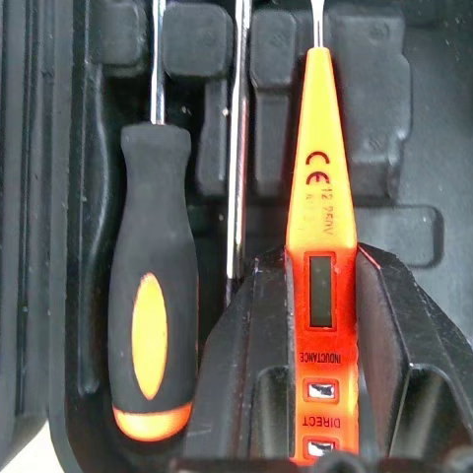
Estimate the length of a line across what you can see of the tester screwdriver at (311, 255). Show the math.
True span ≈ 1.7 cm
Opposite edges: (285, 256), (356, 255)
Span in pixels = sqrt((356 - 285)^2 + (256 - 255)^2) = 71 px
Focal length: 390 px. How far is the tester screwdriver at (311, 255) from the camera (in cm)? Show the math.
Depth = focal length * true span / span in pixels = 390 * 1.7 / 71 = 9.3 cm
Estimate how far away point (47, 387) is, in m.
0.096
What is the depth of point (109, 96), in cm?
10.3
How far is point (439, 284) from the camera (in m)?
0.118
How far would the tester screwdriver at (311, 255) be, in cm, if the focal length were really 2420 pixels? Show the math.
Depth = focal length * true span / span in pixels = 2420 * 1.7 / 71 = 57.9 cm
